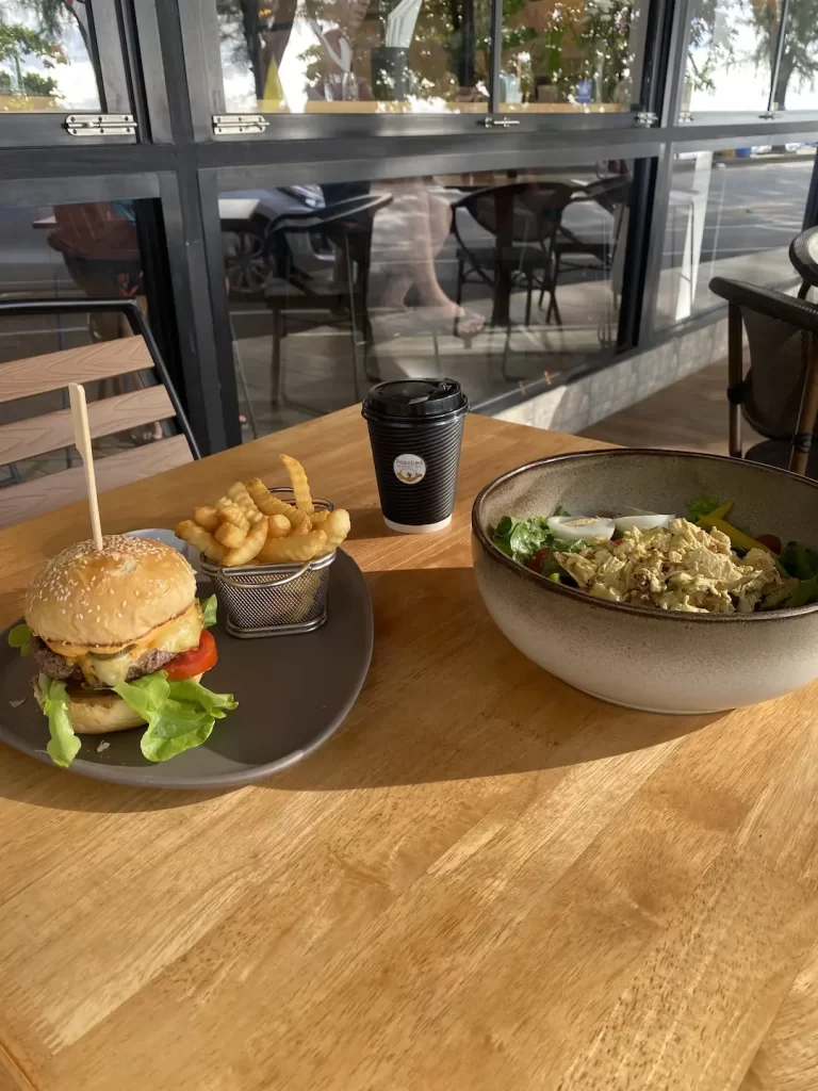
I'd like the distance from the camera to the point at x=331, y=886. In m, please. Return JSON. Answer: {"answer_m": 0.582}
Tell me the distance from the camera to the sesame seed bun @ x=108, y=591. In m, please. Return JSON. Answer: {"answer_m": 0.669}
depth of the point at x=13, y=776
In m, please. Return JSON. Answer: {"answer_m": 0.649}
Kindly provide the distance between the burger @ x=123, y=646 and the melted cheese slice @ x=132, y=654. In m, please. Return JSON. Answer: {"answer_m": 0.008}
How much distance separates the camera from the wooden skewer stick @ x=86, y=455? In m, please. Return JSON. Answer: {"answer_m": 0.660}
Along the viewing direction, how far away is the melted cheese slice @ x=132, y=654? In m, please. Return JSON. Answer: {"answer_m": 0.668}
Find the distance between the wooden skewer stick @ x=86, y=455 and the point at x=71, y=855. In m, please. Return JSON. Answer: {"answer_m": 0.219}
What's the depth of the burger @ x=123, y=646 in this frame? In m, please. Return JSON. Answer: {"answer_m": 0.664}
